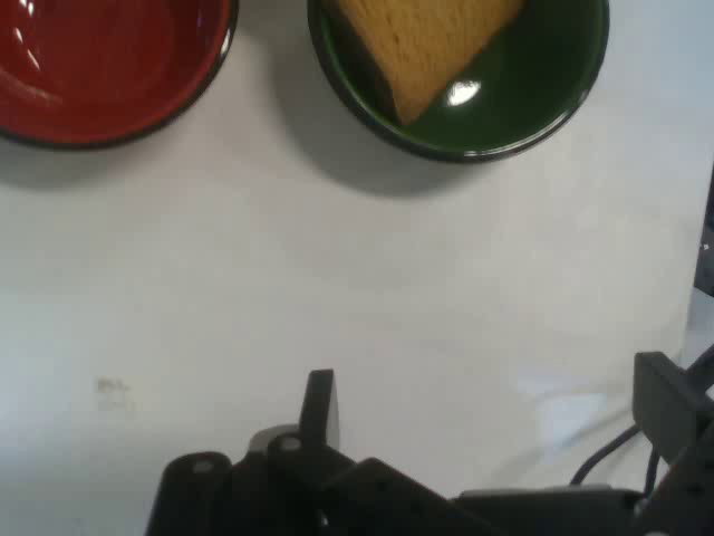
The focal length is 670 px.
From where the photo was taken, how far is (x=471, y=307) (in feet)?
1.355

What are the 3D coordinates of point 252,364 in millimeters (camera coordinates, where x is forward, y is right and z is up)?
(392, -61, -57)

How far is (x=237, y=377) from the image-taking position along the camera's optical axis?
391 mm

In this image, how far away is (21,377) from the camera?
374 millimetres

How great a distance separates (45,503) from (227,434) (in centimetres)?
10.4

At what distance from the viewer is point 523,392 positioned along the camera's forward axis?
0.418 metres

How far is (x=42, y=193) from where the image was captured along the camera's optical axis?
1.230 ft

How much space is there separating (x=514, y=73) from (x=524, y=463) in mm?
236

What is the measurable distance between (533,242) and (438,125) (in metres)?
0.095

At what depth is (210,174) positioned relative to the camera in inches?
15.27

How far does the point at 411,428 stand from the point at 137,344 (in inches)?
6.58

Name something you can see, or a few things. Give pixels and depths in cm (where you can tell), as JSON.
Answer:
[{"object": "green plate", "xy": [536, 101], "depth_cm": 37.9}, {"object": "bread", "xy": [418, 46]}, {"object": "red bowl", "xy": [106, 67], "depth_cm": 36.3}]

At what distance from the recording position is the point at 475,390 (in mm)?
414

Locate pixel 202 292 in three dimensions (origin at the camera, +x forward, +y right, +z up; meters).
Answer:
(0.388, -0.089, -0.014)

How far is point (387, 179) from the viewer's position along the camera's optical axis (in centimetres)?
40.4
